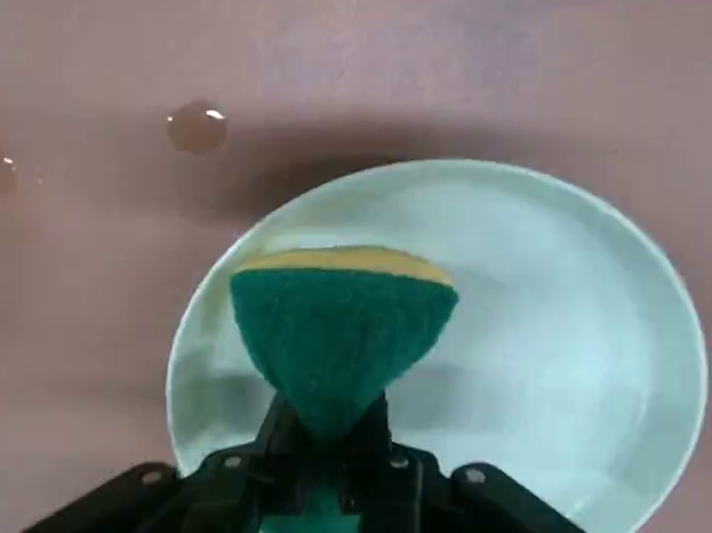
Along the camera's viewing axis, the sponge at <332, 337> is twelve centimetres out.
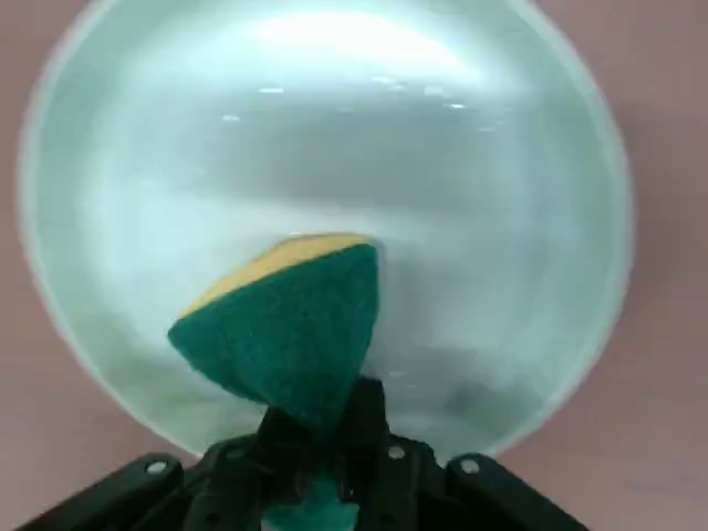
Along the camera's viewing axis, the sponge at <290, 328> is thirteen centimetres out.
